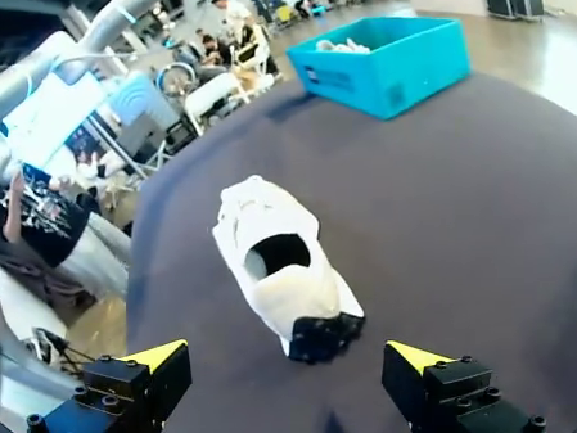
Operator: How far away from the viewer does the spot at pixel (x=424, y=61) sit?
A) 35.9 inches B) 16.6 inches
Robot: B
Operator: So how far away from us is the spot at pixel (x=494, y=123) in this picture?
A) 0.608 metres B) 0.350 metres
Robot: B
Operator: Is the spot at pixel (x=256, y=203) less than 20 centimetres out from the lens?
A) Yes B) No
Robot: B
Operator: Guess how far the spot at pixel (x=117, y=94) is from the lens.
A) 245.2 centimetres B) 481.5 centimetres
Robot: A
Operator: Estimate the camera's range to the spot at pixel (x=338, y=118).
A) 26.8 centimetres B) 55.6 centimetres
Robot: B
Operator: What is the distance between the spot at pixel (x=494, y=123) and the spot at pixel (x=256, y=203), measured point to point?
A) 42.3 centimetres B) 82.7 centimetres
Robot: A
